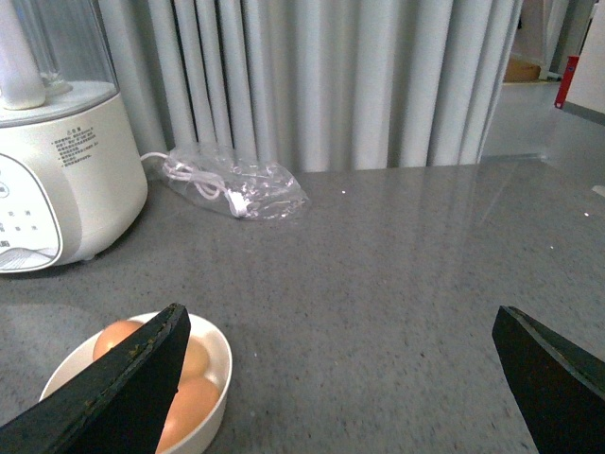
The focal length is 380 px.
To aim the arm at the round white bowl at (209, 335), jog it 79 millimeters to the left and 139 millimeters down.
The axial distance from the jaws to the round white bowl is 129 millimeters.
Considering the white kitchen appliance and the smooth orange-brown egg at (123, 328), the one nearest the gripper tips turns out to be the smooth orange-brown egg.
